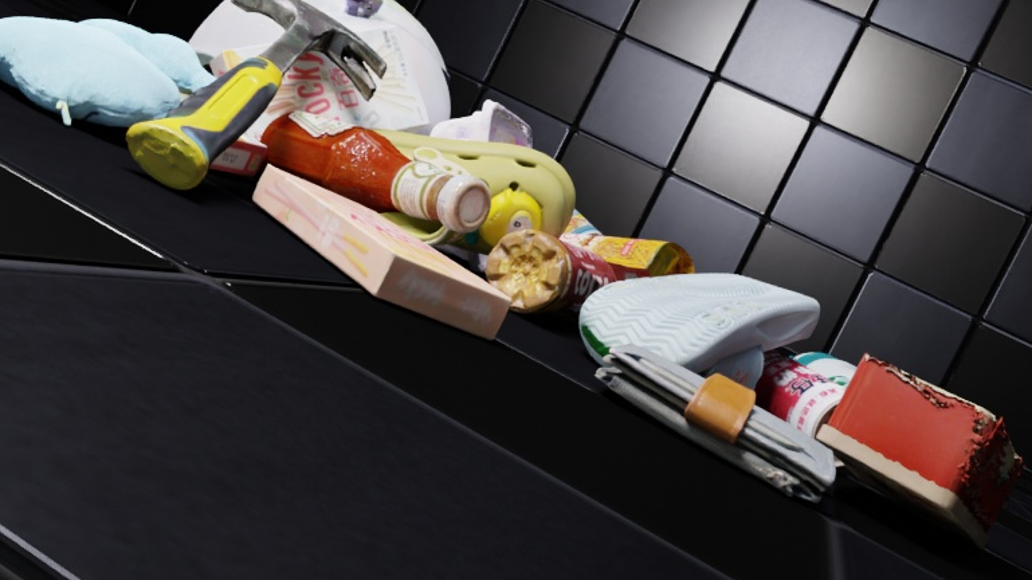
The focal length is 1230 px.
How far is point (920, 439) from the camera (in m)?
0.711
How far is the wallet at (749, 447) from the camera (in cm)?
67.0
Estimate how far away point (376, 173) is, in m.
0.774
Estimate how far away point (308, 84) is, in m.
0.914
